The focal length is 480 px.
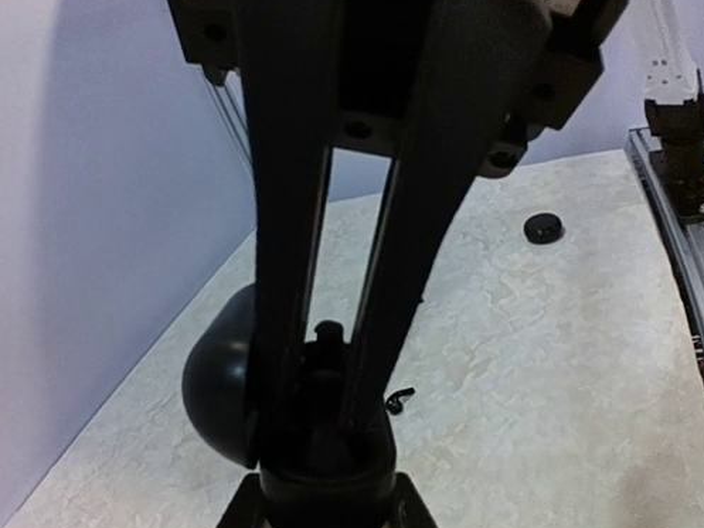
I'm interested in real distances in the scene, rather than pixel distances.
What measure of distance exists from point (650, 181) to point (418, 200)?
65.7 centimetres

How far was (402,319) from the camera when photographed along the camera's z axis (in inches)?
2.93

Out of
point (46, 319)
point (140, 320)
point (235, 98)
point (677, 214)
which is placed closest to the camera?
point (677, 214)

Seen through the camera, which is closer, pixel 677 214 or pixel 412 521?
pixel 412 521

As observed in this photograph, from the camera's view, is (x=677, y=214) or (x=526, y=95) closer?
(x=526, y=95)

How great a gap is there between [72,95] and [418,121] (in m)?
0.741

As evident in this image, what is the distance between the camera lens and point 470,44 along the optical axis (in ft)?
0.224

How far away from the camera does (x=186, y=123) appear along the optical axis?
33.20 inches

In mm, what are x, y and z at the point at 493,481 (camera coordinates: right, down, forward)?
(108, 164, 328)

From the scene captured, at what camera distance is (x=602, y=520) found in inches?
10.42

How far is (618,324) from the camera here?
1.325ft

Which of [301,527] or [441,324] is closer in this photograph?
[301,527]

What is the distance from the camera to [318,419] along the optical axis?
8.3 centimetres

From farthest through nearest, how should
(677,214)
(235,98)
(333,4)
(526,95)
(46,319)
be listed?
(235,98) > (46,319) > (677,214) > (526,95) > (333,4)

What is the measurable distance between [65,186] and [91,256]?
0.112m

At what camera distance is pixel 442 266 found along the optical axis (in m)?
0.600

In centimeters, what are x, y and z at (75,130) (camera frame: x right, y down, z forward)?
(-41.6, -20.0, 62.5)

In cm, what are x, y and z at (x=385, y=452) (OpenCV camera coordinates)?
(0.6, 3.2, 7.7)

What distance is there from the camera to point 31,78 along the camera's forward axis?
55.5cm

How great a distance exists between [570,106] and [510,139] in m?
0.018

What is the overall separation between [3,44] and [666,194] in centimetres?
92.9

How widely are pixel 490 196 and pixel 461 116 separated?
26.57 inches

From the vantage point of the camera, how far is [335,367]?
0.328 ft
